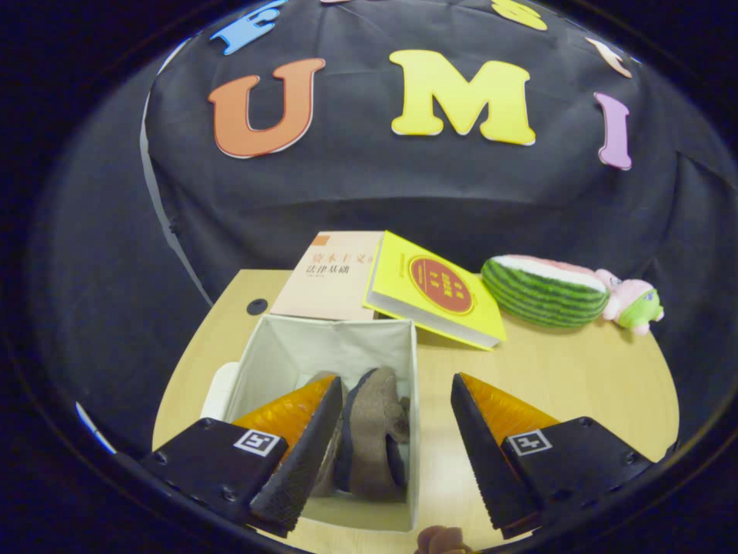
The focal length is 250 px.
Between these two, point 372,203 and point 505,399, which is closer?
point 505,399

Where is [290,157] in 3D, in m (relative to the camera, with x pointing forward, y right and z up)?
(0.522, -0.201, 0.335)

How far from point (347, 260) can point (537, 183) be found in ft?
1.741

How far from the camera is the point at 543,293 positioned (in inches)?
13.98

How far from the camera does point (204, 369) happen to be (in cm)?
37.4

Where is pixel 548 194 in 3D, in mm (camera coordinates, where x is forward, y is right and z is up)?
(497, 472, 260)

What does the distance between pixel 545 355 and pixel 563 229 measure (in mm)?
459

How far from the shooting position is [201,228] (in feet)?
2.193

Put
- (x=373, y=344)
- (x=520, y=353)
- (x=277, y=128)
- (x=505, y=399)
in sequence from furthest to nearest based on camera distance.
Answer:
(x=277, y=128), (x=520, y=353), (x=373, y=344), (x=505, y=399)

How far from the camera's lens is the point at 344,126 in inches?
18.47

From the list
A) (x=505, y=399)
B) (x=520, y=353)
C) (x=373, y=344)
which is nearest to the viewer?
(x=505, y=399)

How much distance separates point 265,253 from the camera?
706 millimetres

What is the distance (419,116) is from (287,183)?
0.370m

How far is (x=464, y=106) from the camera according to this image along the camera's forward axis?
15.80 inches

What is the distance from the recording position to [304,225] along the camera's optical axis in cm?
63.6

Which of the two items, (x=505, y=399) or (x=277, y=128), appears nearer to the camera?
(x=505, y=399)

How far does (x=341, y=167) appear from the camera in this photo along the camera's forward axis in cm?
53.1

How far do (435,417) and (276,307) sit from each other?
30.2 centimetres

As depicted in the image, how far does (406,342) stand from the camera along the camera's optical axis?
0.271m

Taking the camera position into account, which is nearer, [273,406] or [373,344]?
[273,406]

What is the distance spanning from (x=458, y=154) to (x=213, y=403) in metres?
0.769

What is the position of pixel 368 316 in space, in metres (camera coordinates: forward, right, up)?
(0.327, -0.001, -0.060)

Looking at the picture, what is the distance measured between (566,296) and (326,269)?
43.5 cm
